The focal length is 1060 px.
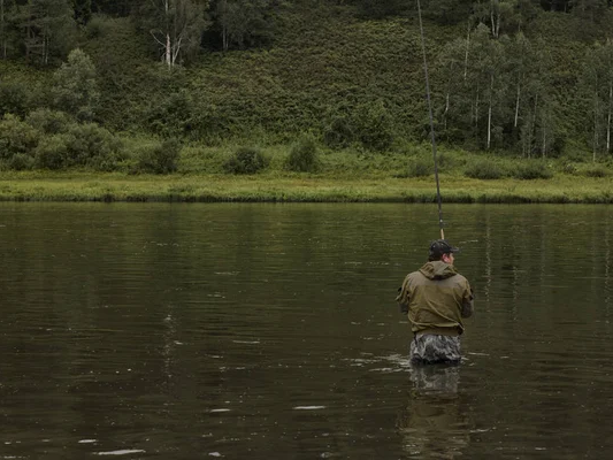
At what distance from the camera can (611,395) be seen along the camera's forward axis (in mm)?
15332

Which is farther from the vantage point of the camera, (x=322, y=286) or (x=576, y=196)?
(x=576, y=196)

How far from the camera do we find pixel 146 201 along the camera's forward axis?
7178cm

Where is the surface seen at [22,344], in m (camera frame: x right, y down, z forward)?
(-5.15, 2.07, 19.29)

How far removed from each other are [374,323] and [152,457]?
1086 cm

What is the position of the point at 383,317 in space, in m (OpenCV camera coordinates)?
(1.69, 1.93, 23.30)

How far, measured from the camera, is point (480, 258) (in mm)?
37139

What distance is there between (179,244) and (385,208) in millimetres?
26271

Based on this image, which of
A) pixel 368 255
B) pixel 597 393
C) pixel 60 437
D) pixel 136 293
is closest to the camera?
pixel 60 437

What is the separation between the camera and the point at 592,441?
1276 centimetres

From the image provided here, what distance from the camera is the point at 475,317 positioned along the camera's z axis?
921 inches

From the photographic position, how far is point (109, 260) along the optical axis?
35.6 metres

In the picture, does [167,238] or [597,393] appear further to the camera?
[167,238]

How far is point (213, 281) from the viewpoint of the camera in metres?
30.1

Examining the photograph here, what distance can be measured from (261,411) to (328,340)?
5.96 m

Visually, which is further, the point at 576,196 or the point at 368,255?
the point at 576,196

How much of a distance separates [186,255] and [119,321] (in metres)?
15.1

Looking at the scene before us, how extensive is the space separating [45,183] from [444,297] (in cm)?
6671

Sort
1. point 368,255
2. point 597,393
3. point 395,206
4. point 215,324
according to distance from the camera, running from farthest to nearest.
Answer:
point 395,206 → point 368,255 → point 215,324 → point 597,393

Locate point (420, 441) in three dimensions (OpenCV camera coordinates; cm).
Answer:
(137, 253, 1272)

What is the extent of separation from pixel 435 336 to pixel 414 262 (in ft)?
60.4

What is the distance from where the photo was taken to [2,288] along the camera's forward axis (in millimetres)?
27815

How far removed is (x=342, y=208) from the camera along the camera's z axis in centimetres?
6623
